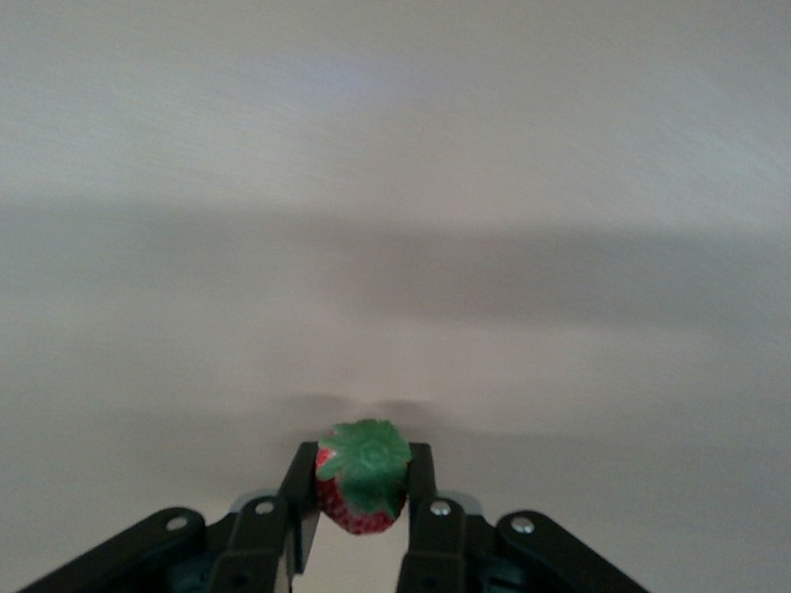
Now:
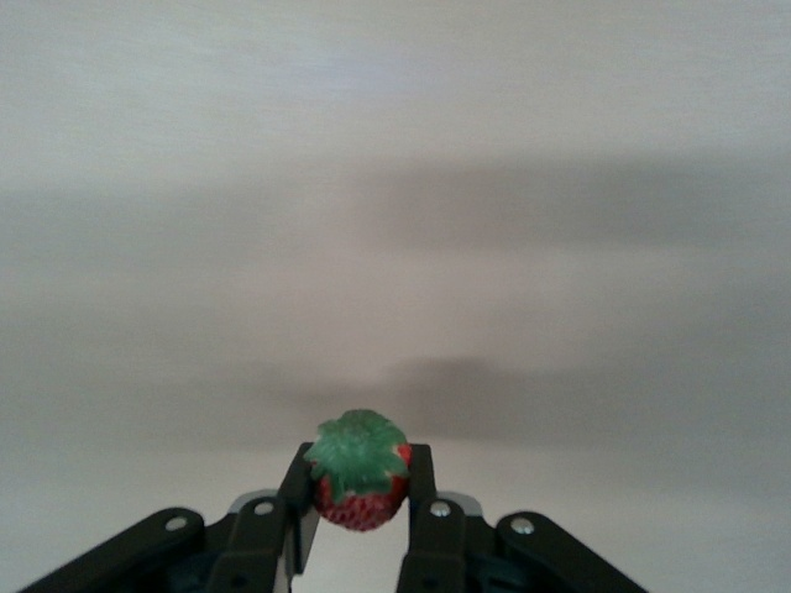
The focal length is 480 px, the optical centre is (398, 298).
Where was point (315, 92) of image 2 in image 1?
out of view
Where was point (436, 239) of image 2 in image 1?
[39, 459]
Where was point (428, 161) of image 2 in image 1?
[24, 389]
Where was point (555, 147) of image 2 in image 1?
[144, 390]
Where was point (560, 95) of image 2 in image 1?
[143, 346]
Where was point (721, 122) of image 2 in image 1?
[295, 386]
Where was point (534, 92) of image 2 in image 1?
[118, 340]
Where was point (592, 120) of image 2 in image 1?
[176, 371]
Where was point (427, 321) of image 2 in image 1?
[35, 536]
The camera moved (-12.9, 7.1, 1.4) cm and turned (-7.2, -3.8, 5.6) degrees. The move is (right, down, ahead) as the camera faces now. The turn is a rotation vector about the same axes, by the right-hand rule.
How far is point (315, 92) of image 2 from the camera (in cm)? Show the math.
In image 1: out of view, so can't triangulate
Estimated depth ≈ 16.1 cm
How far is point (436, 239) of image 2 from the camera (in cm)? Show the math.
In image 1: (39, 459)
Lens distortion: small
Without the rotation = (39, 459) rotated by (7.2, 3.8, -5.6) degrees = (111, 419)
Parallax in x = 111 - 436 = -325 px
Pixels from centre = 111 - 398 = -287 px
Depth = (focal length × move right - pixels from centre × move ahead) / parallax = (480 × (-12.9) - (-287) × 1.4) / (-325) = (-6192 - (-401.8)) / (-325) = -5790.2 / (-325) = 17.8 cm
